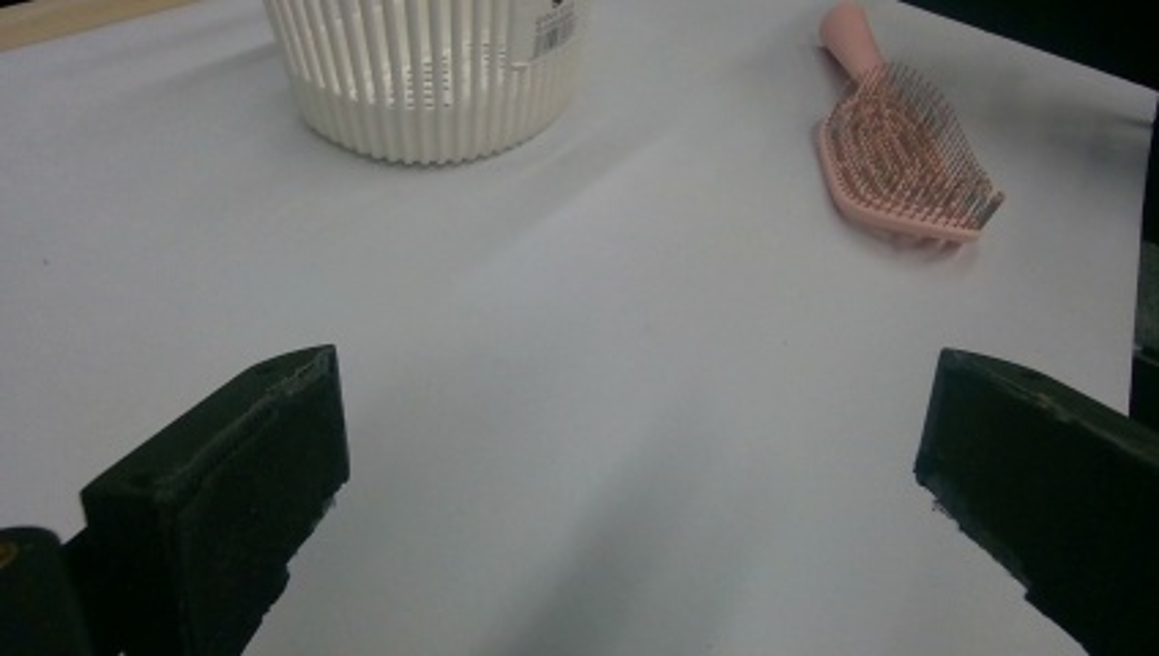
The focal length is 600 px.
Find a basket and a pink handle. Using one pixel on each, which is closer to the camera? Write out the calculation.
Basket: pixel (433, 80), depth ~ 23.8 cm
Pink handle: pixel (846, 34), depth ~ 38.3 cm
Compare the depths: 23.8 < 38.3
Answer: basket
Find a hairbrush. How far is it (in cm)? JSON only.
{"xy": [906, 181], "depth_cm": 30.0}
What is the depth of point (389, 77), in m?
0.234
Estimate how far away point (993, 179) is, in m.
0.336
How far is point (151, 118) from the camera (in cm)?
27.0
